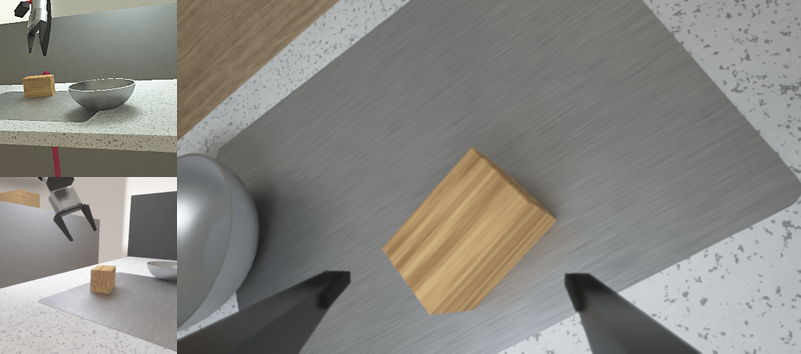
From the camera, how far is the block at 466,235?
a: 627 mm
b: 231 mm
c: 140 mm
d: 381 mm
b

Looking at this photo, what's the depth of pixel 307,13?
a: 930 mm
b: 473 mm
c: 1831 mm
d: 3602 mm
c

How far apart are the block at 466,235 and the bowl at 211,236 in real space, point to point?
a: 326 mm
b: 182 mm
c: 584 mm
d: 102 mm
a

Depth to the bowl at 211,236, please.
a: 407 mm
b: 648 mm
c: 256 mm
d: 1032 mm
a

So how much further back is pixel 213,82 than pixel 381,47, then?
a: 2851 mm
b: 1596 mm
b

what is distance of pixel 631,285 to the camera
a: 453 mm
b: 247 mm
c: 135 mm
d: 832 mm
b

